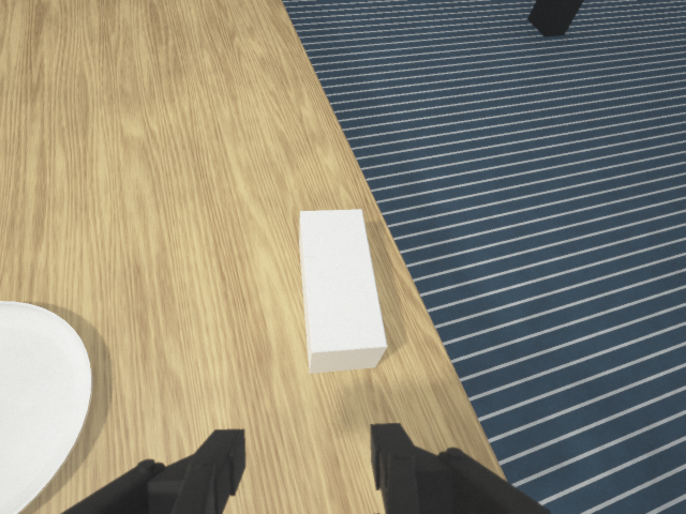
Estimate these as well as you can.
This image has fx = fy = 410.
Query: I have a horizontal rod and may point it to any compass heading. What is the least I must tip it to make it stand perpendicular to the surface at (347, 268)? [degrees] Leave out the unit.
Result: 90
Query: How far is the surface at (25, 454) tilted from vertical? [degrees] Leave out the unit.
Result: 90
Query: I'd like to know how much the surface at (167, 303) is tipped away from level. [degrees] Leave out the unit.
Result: 0
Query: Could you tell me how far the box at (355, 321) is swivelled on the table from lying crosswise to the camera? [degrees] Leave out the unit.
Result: 83
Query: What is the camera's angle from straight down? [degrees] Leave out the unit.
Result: 33
